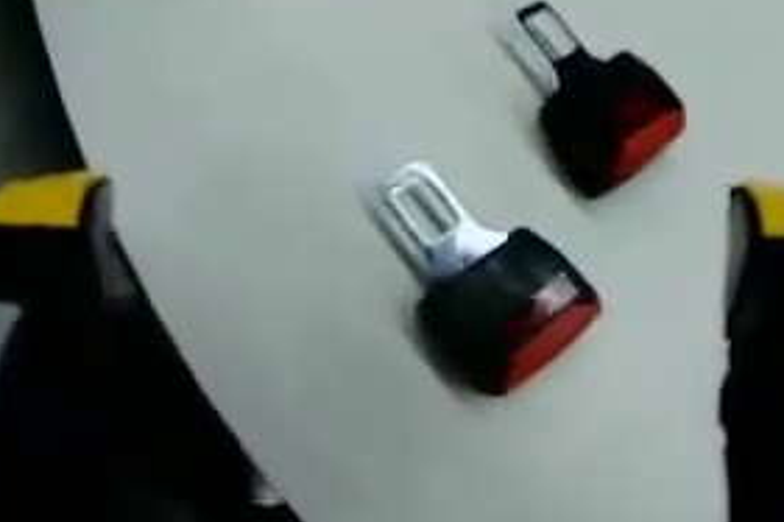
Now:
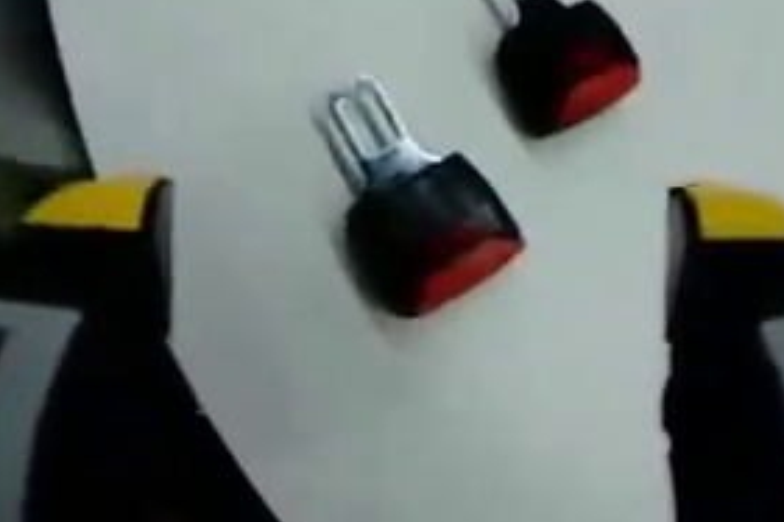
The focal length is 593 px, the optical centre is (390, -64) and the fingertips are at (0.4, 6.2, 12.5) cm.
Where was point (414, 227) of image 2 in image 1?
[491, 308]
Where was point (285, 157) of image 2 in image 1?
[347, 256]
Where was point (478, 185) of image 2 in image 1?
[550, 256]
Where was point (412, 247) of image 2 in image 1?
[493, 328]
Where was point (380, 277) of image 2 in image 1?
[464, 362]
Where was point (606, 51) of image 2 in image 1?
[650, 101]
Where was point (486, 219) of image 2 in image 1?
[563, 288]
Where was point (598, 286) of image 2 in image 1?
[675, 332]
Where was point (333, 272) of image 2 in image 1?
[413, 362]
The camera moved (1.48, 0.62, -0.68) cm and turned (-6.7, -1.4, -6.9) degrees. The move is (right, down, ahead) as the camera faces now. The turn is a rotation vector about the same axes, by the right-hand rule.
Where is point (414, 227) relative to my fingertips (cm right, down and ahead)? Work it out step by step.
Match in image 1: (491, 308)
Lens distortion: too large to triangulate
Estimated depth: about 17.5 cm
Right of the camera: about 0.8 cm
Down from the camera: about 9.4 cm
Offset = (right, down, depth) - fingertips = (0.8, 9.4, 17.5) - (0.4, 6.2, 12.5) = (0.4, 3.2, 5.0) cm
If I closed now, would that point be between the fingertips? no
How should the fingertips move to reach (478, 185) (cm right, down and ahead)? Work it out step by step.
Match in image 1: (550, 256)
Lens distortion: too large to triangulate
Estimated depth: about 18.8 cm
Right of the camera: about 3.0 cm
Down from the camera: about 8.5 cm
Offset = (right, down, depth) - fingertips = (3.0, 8.5, 18.8) - (0.4, 6.2, 12.5) = (2.6, 2.3, 6.3) cm
If I closed now, would that point be between the fingertips? no
